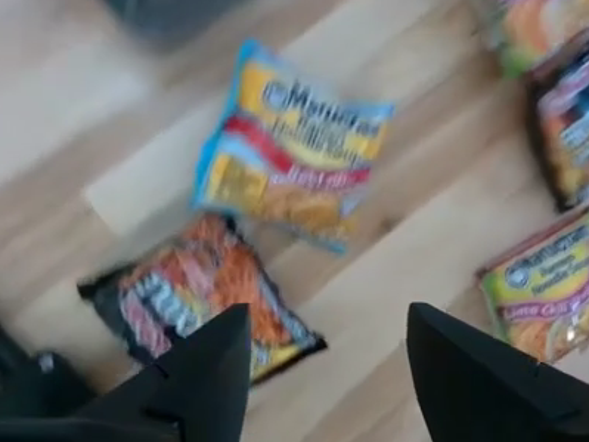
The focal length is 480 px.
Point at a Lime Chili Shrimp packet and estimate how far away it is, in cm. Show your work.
Pixel: (295, 142)
Opposite edges: (220, 121), (369, 173)
Span in the image = √((369 - 220)² + (173 - 121)²) = 158 px
Physical span ≈ 11.5 cm
Distance = focal length · physical span / span in the image = 480 · 11.5 / 158 = 34.9 cm
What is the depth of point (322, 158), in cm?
34.3
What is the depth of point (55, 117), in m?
0.338
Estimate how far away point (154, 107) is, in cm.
35.4
